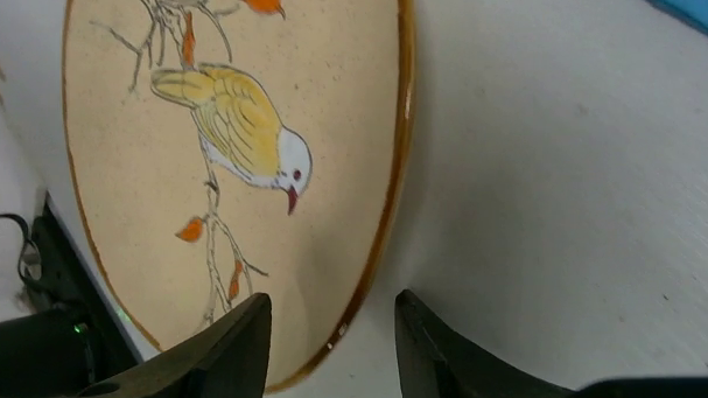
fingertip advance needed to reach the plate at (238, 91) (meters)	0.074
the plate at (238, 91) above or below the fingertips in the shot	above
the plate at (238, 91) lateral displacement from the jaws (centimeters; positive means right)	-3.6
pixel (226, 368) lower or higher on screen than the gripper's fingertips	lower
